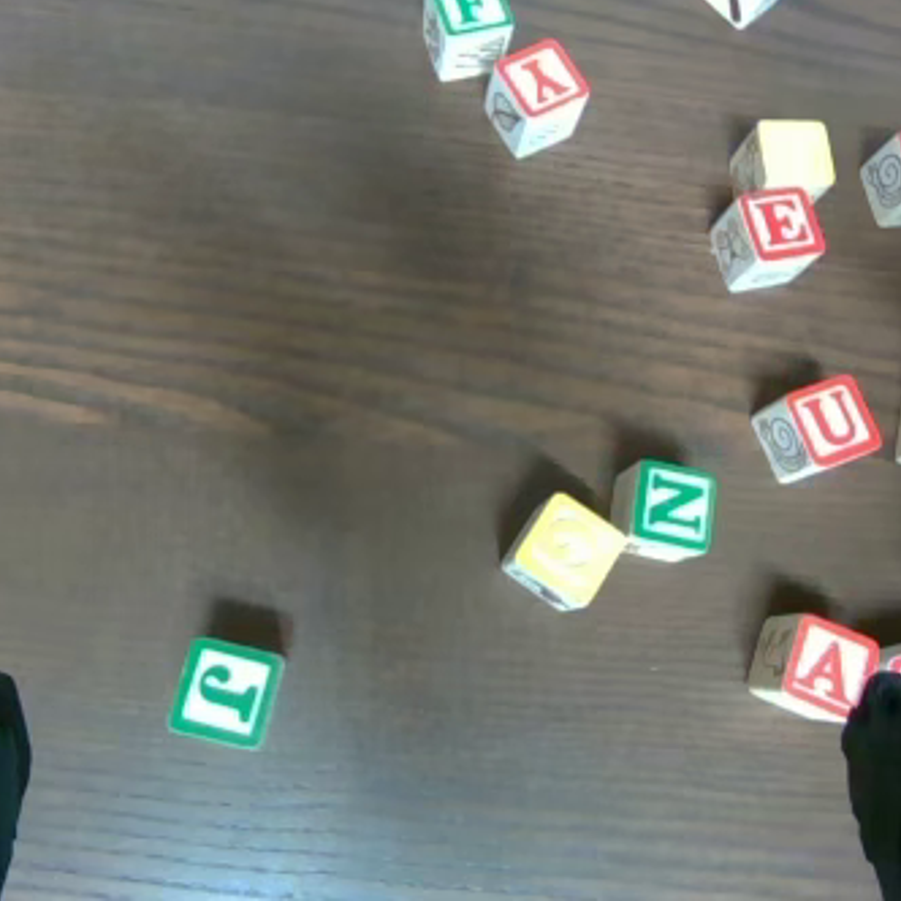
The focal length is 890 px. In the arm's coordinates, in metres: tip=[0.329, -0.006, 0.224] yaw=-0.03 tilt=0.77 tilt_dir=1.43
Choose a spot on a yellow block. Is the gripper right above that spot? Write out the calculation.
Yellow block: pixel (571, 546)
Where the gripper would land: (353, 701)
Gap right in the picture ≈ 0.072 m
Gap up in the picture ≈ 0.052 m
Picture right, in the arm's axes = (cos(yaw), sin(yaw)) = (cos(-0.03), sin(-0.03)) = (1.000, -0.030)
Picture up, in the arm's axes = (-sin(yaw), cos(yaw)) = (0.030, 1.000)
Move = gap right × picture right + gap up × picture up = 0.072 × (1.000, -0.030) + 0.052 × (0.030, 1.000) = (0.074, 0.050) m
New position = tip + move = (0.329, -0.006) + (0.074, 0.050) = (0.403, 0.044) m
Length of the move = √(0.074² + 0.050²) = 0.089 m
Lined up (within 0.02 m)? 0.089 ≥ 0.02, so no
